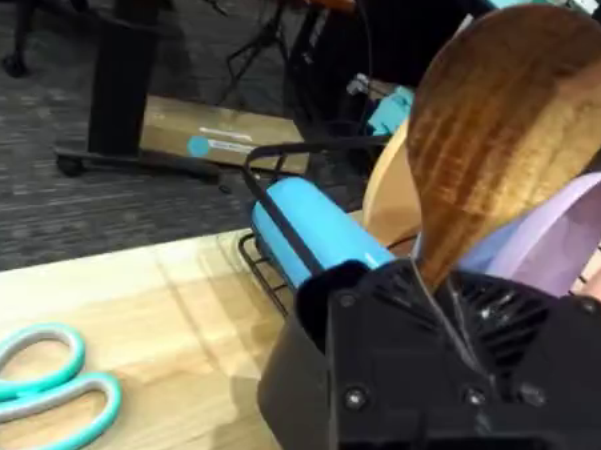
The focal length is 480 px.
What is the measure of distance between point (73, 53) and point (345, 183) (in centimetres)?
128.9

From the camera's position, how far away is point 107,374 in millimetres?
280

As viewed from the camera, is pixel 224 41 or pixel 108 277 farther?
pixel 224 41

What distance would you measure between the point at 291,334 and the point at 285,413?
51 millimetres

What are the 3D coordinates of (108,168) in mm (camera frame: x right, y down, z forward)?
(-674, -199, 1744)

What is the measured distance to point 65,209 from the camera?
5.109 ft

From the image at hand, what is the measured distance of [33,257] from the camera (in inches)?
55.01

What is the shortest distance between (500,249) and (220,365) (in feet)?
0.652

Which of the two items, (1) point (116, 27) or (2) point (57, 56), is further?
(2) point (57, 56)

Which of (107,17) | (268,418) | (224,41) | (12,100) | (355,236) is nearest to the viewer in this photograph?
(268,418)

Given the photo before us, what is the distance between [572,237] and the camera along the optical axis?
14.93 inches

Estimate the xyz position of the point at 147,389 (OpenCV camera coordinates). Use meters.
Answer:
(-0.091, 0.099, 0.294)

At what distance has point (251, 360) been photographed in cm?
33.1

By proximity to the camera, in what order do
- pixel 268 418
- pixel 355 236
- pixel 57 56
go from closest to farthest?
pixel 268 418
pixel 355 236
pixel 57 56

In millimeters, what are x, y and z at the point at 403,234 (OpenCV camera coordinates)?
(78, 8, 363)

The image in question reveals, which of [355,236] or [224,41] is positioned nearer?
[355,236]

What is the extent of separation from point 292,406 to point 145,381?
0.108 m

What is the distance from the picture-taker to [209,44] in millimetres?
2779

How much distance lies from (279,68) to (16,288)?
8.851 feet

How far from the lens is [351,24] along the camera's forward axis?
7.182 ft

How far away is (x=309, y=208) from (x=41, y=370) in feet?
0.614

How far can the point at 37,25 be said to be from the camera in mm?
2190

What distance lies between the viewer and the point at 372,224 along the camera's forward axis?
0.356m
